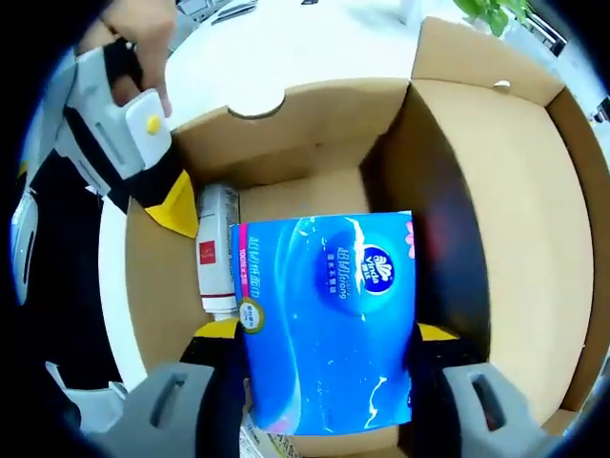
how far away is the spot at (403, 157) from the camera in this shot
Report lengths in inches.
4.2 in
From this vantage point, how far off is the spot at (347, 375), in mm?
79 mm
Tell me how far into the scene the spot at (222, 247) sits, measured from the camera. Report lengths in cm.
12.5 cm
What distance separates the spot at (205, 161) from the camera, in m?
0.107 m
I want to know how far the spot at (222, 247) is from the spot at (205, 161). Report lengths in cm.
5.8 cm
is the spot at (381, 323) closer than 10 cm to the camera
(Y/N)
Y
